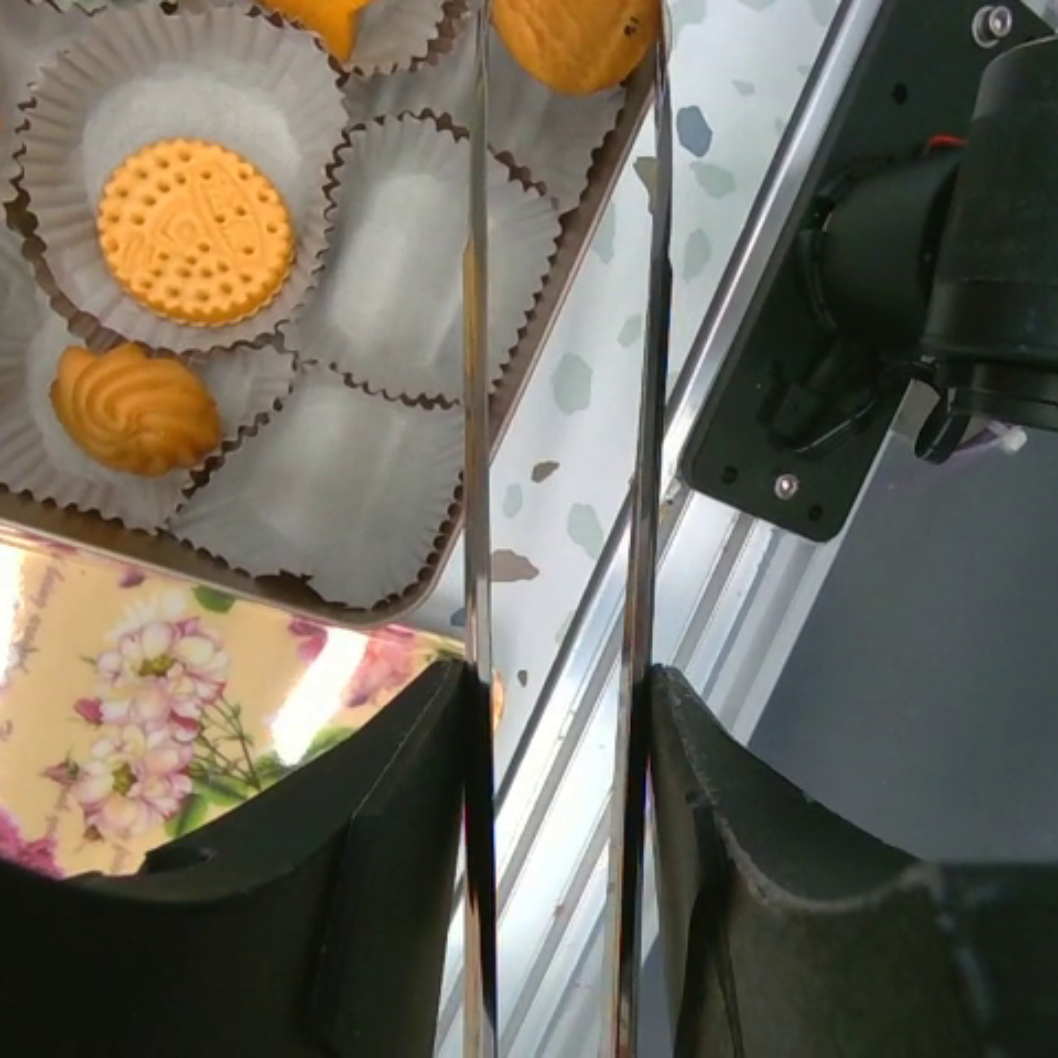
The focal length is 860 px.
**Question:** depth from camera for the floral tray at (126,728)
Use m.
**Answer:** ~0.262 metres

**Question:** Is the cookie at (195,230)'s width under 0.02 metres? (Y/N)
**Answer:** N

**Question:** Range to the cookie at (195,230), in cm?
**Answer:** ~22.3 centimetres

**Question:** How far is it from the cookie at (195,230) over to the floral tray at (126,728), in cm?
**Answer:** ~15.0 centimetres

